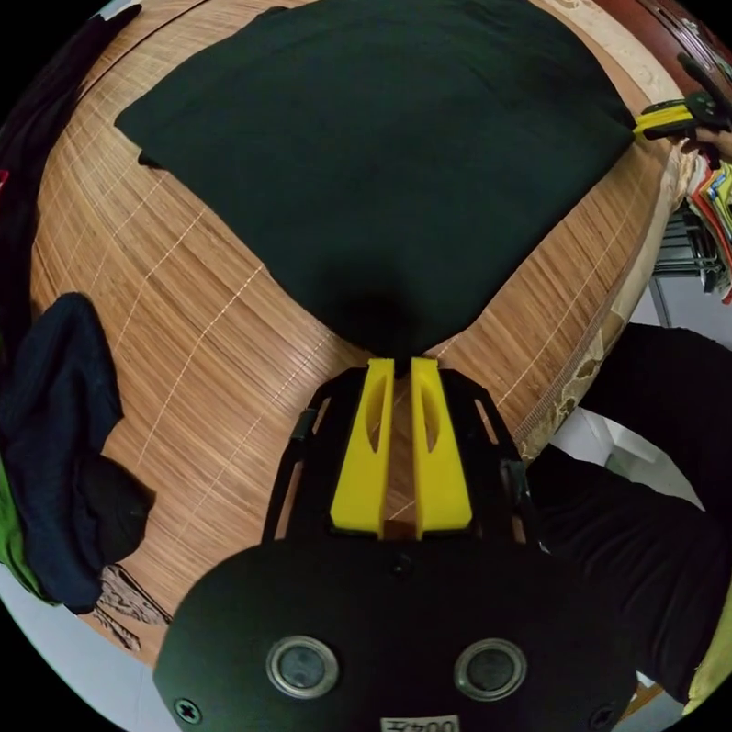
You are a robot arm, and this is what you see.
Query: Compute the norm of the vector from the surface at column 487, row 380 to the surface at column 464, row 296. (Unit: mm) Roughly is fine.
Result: 69
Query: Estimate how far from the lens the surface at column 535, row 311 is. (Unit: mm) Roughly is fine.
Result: 186
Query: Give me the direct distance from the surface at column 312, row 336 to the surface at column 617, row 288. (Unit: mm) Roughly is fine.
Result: 317
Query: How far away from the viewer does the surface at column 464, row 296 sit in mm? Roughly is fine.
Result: 178
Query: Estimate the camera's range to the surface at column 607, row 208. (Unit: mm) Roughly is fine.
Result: 173
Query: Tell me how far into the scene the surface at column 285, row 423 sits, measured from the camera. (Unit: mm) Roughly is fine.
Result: 186
